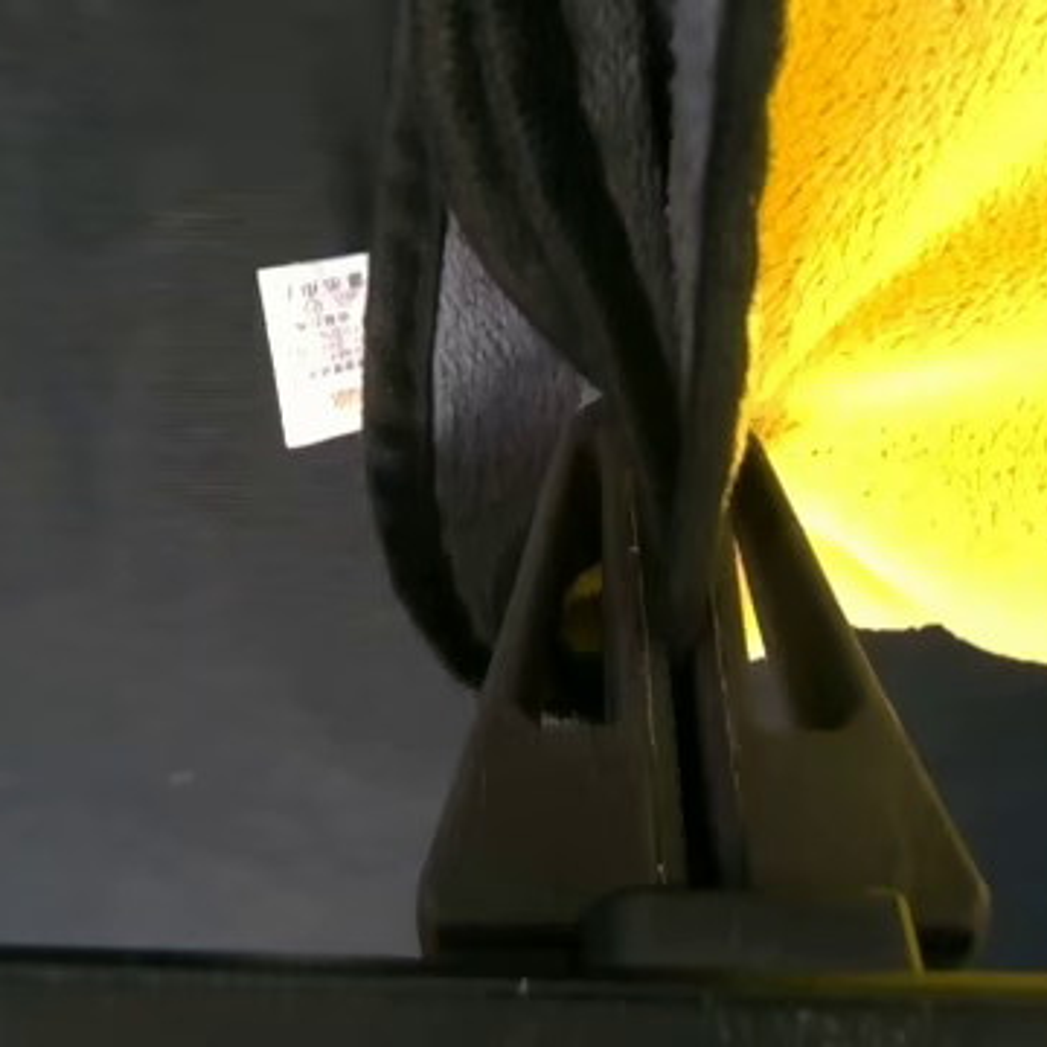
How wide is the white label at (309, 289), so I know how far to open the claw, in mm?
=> 15 mm.
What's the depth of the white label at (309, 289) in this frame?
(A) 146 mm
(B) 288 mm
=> A
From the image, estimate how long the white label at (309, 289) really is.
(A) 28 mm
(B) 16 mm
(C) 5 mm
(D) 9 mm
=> A
